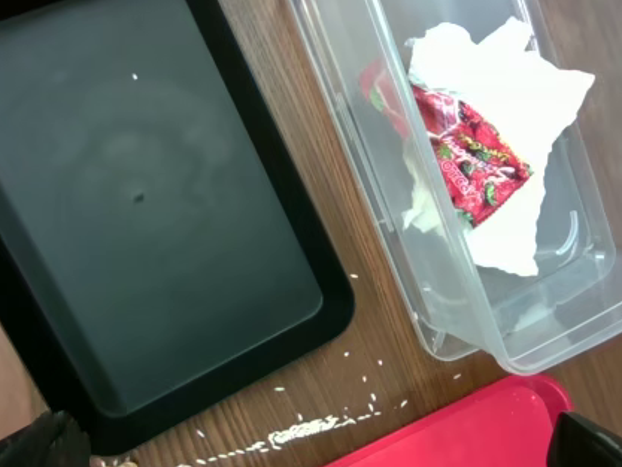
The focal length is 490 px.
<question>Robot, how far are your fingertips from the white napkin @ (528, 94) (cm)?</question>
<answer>approx 32.4 cm</answer>
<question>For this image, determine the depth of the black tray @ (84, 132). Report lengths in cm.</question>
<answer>About 30.1 cm from the camera.</answer>
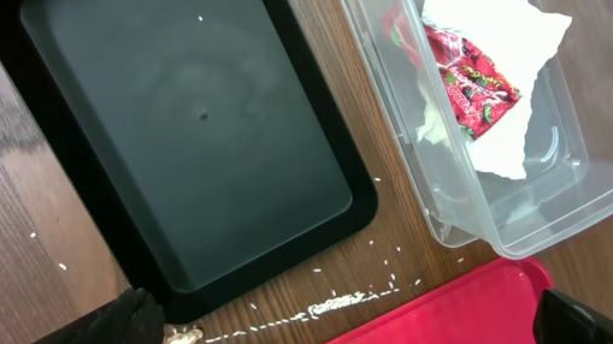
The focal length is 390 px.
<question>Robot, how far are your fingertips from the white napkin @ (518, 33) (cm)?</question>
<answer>approx 32.4 cm</answer>
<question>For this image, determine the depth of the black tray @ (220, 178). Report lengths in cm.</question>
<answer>About 31.6 cm from the camera.</answer>
